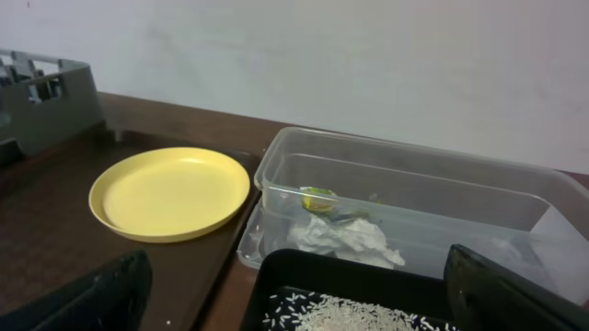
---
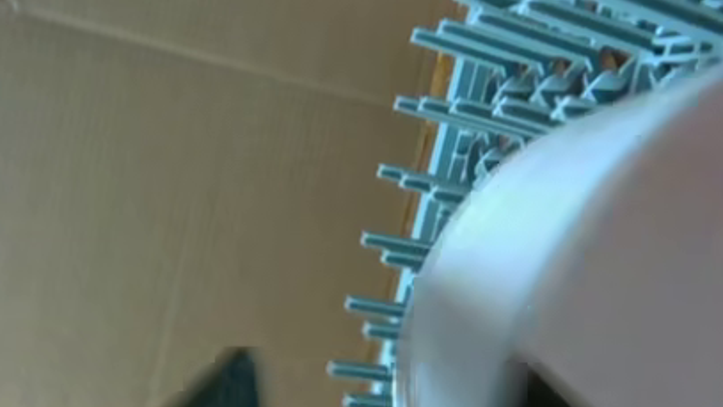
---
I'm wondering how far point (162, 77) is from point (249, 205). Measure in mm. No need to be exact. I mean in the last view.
150 mm.

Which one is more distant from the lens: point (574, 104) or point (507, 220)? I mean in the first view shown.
Point (574, 104).

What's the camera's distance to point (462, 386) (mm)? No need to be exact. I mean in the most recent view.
82 mm.

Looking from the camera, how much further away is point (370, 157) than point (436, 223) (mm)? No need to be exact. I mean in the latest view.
105 mm.

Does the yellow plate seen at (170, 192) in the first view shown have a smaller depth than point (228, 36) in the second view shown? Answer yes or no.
Yes.

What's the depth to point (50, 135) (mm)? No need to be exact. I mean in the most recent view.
524 mm.

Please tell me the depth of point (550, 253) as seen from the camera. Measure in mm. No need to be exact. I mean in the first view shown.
247 mm.

